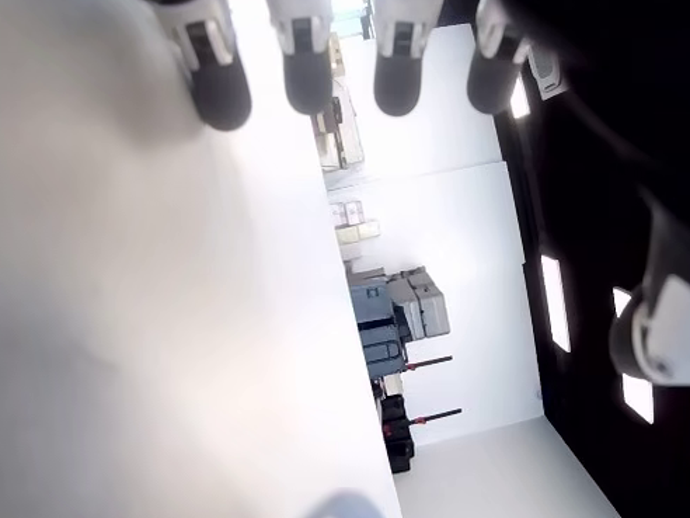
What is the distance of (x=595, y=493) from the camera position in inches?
121.45

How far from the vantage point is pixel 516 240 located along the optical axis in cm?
373.4

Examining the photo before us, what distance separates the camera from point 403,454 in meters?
3.69

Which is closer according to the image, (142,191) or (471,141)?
(142,191)

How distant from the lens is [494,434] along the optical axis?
3.90 meters

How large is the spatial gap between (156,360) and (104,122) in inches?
1.27

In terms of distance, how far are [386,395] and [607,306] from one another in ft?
4.82

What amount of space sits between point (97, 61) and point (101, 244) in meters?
0.03

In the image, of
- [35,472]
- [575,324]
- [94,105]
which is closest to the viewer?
[35,472]

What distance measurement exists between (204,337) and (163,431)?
29mm

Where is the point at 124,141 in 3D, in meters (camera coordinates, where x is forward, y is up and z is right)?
(0.077, 0.017, -0.032)

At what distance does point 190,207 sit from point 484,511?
137.66 inches

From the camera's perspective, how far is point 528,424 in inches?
154.60

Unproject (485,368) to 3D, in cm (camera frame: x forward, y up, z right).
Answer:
(388.8, -74.3, 96.0)

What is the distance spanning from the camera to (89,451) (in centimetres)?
5.0

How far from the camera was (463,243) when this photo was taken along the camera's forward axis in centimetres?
373.6

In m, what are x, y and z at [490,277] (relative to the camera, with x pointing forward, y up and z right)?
(3.775, -0.115, 0.948)

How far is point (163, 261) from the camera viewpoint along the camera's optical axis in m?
0.09

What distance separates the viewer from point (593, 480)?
3.22 meters

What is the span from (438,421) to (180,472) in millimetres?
4095

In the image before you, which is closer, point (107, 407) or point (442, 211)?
point (107, 407)

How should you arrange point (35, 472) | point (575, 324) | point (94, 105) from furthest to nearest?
point (575, 324), point (94, 105), point (35, 472)

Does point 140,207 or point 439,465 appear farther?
point 439,465
